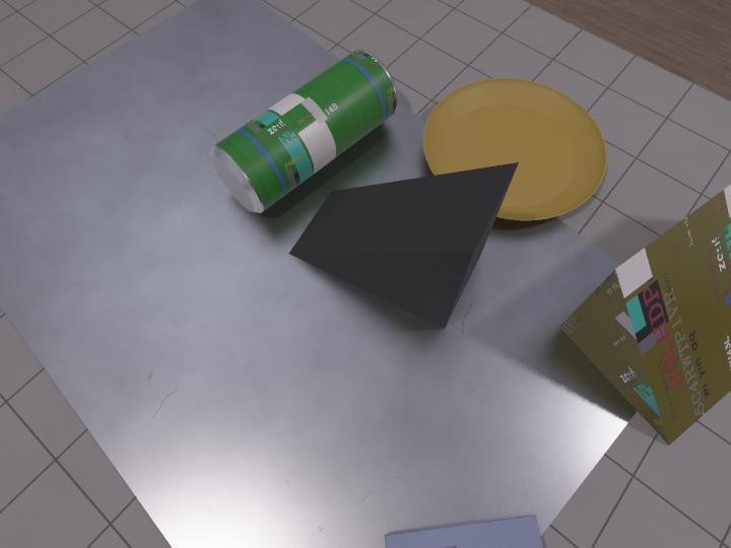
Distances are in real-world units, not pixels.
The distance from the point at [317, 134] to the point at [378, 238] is 9.5 cm.
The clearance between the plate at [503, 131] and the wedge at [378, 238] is 2.5 cm.
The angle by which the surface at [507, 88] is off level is 31 deg.
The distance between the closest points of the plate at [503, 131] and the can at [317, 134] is 2.4 cm.
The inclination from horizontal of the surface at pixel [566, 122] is 24 deg.
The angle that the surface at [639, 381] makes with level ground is 90 deg.
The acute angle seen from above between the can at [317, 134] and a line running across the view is 43 deg.
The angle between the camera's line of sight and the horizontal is 64 deg.
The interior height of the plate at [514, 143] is 1.0 cm.
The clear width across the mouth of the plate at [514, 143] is 13.0 cm.
